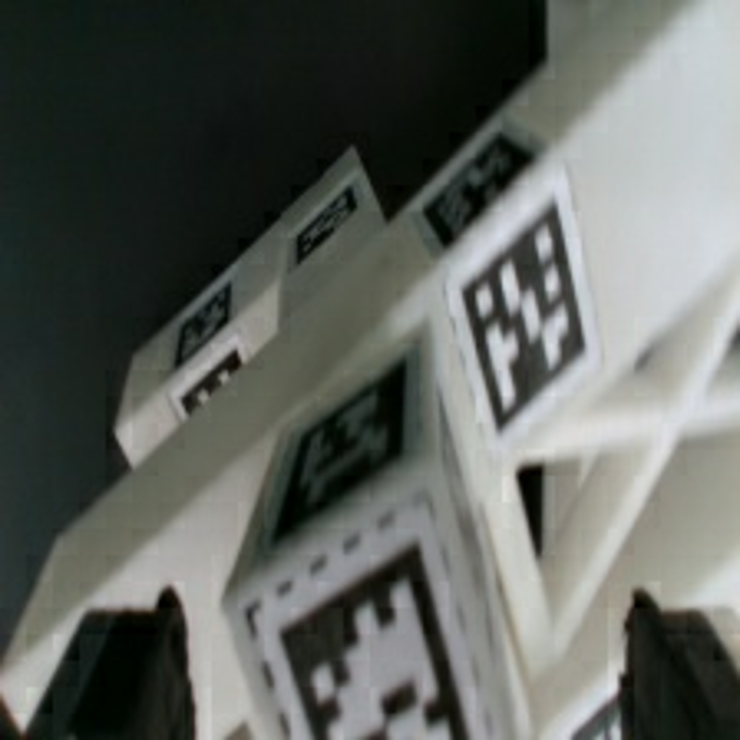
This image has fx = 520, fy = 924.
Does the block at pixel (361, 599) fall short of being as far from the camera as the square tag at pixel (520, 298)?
yes
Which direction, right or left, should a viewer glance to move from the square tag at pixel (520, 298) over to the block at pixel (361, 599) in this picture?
left
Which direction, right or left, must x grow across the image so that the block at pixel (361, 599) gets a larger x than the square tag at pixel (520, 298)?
left
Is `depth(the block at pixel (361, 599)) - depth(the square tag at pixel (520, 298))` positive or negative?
negative
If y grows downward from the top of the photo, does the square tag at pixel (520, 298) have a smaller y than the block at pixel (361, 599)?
yes
